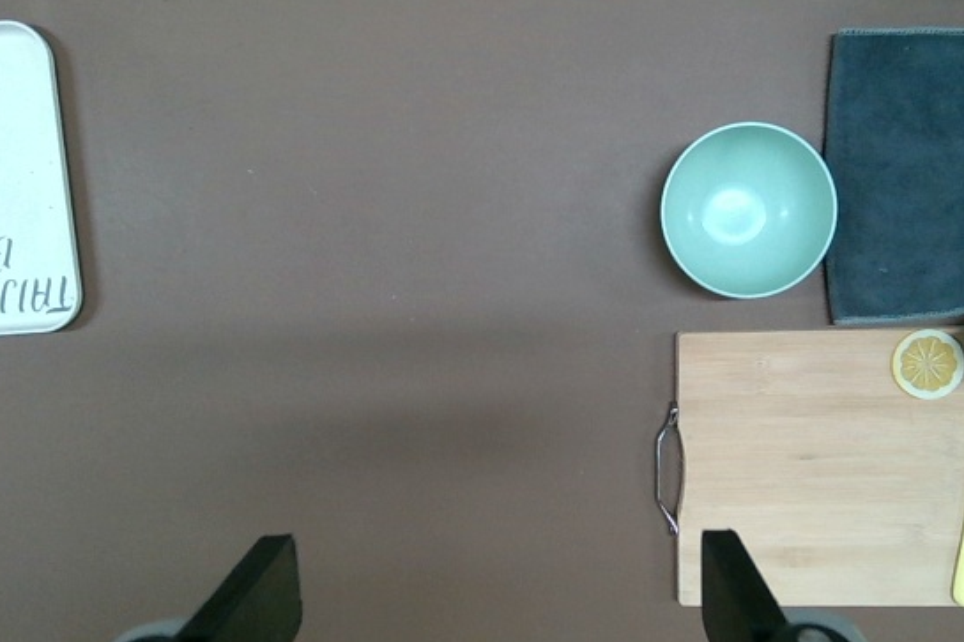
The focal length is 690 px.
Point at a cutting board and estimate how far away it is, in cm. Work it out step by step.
Location: (835, 471)
Endpoints: (877, 329), (877, 603)
Apparent size = 603 - 329 = 274 px
Real size ~ 23.4 cm
Distance = focal length * real size / apparent size = 690 * 23.4 / 274 = 58.9 cm
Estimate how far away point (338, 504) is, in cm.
60.0
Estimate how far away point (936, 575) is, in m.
0.57
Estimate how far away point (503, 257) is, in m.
0.58
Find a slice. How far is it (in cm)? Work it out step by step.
Location: (929, 365)
Endpoints: (928, 329), (928, 398)
Apparent size = 398 - 329 = 69 px
Real size ~ 5.8 cm
Distance = focal length * real size / apparent size = 690 * 5.8 / 69 = 58.0 cm
